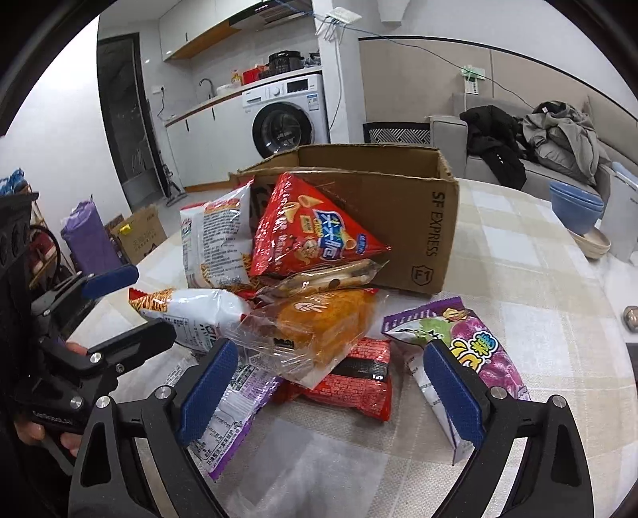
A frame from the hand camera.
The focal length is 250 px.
Q: Given the surface at <243, 454> and the surface at <242, 78>, return the one closer to the camera.
A: the surface at <243, 454>
Q: Estimate how far the surface at <170, 206> lies from the surface at <242, 78> in the physical scene. In metres, please.
A: about 1.502m
Q: which one is more distant the surface at <217, 205> or the surface at <413, 169>
A: the surface at <413, 169>
Q: At what distance from the camera does the surface at <514, 243> appear in metres?
A: about 0.257m
Q: Quick one: depth of the surface at <170, 206> in metres?
A: about 2.127m
Q: What's the depth of the surface at <398, 126> in this frame in metres?
A: about 1.634m
